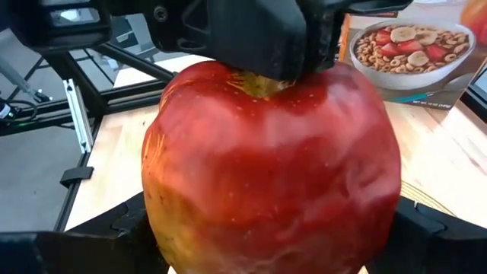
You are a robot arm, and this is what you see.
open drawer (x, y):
can't see any open drawer
